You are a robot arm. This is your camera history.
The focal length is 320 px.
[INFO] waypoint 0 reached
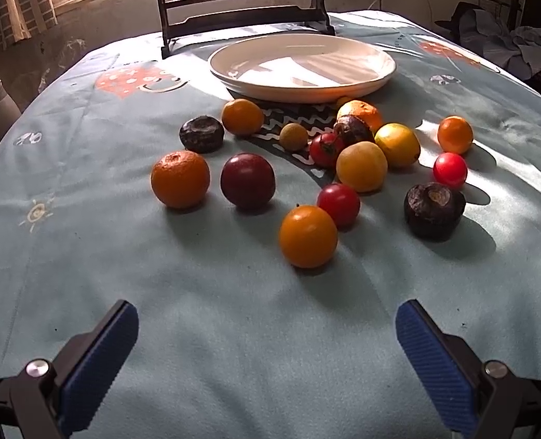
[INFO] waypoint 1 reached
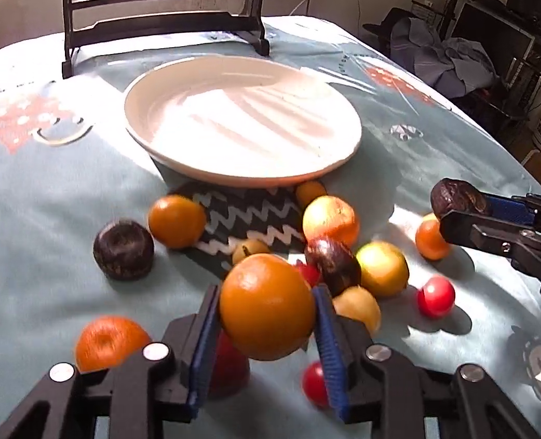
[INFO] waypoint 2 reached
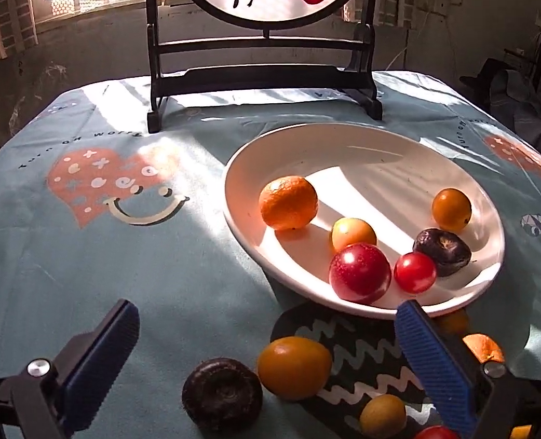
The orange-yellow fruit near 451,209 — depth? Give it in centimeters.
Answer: 24.8cm
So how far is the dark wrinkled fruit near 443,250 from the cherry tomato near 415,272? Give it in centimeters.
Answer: 3.6cm
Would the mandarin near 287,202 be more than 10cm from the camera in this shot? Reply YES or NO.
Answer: YES
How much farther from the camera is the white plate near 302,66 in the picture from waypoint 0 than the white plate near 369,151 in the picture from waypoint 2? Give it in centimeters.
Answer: 7.5cm
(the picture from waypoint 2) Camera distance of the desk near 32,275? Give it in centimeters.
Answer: 20.4cm
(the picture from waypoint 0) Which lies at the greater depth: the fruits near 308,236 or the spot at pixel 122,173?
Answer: The spot at pixel 122,173
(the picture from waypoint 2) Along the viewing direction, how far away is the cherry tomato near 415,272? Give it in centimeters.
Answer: 20.0cm
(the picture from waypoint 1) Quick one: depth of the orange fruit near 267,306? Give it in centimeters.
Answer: 10.1cm
